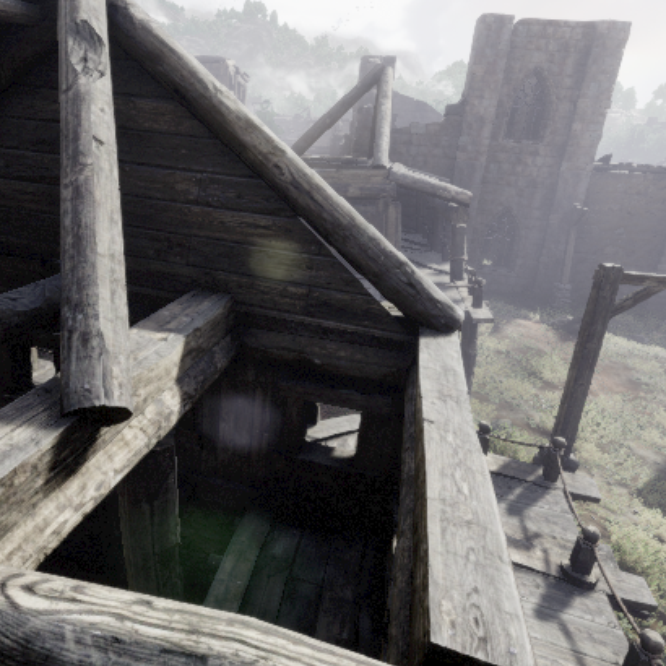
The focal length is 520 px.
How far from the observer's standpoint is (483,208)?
2619 centimetres

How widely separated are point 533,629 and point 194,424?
4.65 m

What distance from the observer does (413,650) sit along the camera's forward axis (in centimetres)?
230

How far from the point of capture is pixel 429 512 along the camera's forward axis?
2816 mm

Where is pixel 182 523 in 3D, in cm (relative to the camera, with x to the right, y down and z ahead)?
(-232, 292, 772)

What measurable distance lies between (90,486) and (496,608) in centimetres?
242

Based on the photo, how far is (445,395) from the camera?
4364 mm

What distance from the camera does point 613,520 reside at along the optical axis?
428 inches

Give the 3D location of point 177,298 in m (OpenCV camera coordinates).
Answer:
(-1.89, -0.42, 6.05)

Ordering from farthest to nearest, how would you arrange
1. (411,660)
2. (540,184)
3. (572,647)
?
(540,184), (572,647), (411,660)

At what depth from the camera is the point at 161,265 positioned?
5958mm

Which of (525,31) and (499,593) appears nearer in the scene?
(499,593)

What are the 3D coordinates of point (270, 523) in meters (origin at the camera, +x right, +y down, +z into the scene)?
(-0.88, 2.58, 6.99)

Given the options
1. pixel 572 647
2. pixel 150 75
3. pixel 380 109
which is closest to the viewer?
pixel 150 75

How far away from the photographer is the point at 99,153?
379 cm

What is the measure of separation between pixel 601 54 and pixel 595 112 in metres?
2.31

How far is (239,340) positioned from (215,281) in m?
0.75

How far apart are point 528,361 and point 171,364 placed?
1618cm

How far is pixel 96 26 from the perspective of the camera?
4.44 metres

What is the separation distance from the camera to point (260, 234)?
224 inches

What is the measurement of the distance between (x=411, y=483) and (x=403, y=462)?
0.48 metres

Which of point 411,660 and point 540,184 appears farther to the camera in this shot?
point 540,184

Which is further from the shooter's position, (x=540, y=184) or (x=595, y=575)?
(x=540, y=184)
